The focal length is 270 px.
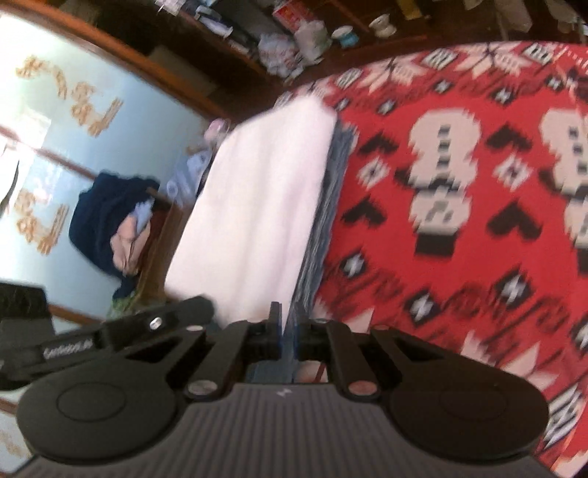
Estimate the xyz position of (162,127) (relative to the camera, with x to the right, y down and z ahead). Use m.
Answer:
(-0.682, -0.651, 1.349)

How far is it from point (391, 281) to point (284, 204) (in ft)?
0.320

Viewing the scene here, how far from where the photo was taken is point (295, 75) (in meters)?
1.492

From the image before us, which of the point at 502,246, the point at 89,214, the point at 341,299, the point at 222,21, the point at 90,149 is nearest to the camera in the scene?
the point at 502,246

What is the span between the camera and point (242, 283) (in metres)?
0.190

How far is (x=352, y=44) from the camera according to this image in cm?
121.0

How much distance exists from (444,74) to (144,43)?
2.598 metres

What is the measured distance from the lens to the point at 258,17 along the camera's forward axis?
5.075 ft

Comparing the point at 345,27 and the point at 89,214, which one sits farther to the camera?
the point at 345,27

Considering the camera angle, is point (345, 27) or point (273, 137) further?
point (345, 27)

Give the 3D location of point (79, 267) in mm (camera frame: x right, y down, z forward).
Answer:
(-1027, 131, 1093)

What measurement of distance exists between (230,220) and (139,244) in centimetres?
94.3

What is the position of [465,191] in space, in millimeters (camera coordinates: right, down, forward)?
(138, -38, 170)

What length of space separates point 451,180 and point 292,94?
30.1 cm

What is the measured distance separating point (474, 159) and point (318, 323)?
0.185m

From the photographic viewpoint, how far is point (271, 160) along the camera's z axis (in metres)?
0.220

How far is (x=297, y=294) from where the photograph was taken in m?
0.204

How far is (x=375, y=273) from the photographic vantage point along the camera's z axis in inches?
7.97

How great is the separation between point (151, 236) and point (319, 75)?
3.994ft

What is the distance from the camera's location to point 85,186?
1.091m

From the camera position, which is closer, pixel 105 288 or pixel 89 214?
pixel 89 214

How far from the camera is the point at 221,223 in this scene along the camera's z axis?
238 mm

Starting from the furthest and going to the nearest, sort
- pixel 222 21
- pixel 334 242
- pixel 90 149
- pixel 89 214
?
pixel 222 21, pixel 90 149, pixel 89 214, pixel 334 242
